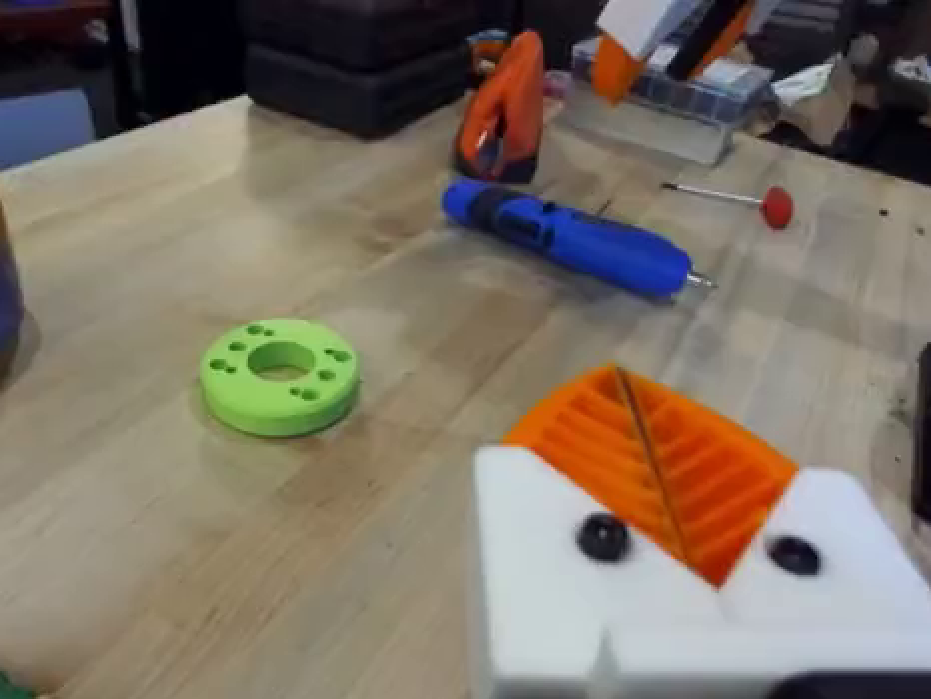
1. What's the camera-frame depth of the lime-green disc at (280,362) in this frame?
~0.437 m
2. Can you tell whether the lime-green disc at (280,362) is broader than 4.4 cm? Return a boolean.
True
